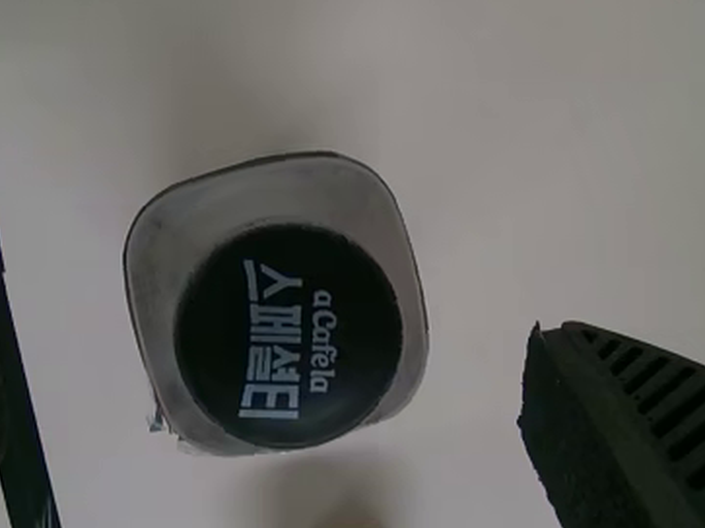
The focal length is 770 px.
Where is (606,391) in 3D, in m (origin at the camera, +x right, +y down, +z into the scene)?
(0.032, 0.016, 0.097)

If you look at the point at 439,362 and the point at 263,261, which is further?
the point at 439,362

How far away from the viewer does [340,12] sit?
0.945 ft

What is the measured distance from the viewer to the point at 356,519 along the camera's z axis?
11.79 inches

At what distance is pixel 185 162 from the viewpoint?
283mm

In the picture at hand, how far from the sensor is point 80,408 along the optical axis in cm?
28.3

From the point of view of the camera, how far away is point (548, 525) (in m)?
0.31

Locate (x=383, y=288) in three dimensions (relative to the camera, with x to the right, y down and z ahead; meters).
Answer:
(0.005, 0.004, 0.129)

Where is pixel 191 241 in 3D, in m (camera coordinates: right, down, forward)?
(-0.032, -0.004, 0.151)

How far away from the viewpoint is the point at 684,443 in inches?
3.38

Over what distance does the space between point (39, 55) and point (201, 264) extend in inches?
7.41

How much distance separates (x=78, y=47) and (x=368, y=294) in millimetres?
198

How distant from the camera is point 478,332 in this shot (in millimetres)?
302

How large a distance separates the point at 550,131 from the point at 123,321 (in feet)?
0.59

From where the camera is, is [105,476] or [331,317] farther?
[105,476]

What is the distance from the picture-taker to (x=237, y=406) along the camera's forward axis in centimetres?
12.7

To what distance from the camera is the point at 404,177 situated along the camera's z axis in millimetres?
295

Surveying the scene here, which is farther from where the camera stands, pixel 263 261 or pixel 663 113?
pixel 663 113

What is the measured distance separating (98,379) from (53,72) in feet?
0.38

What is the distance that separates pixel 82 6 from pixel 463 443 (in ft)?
0.72

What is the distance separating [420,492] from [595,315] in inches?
3.90

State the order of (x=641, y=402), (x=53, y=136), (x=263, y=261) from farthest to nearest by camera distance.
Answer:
(x=53, y=136), (x=263, y=261), (x=641, y=402)

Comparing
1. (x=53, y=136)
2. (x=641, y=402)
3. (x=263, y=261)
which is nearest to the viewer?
(x=641, y=402)
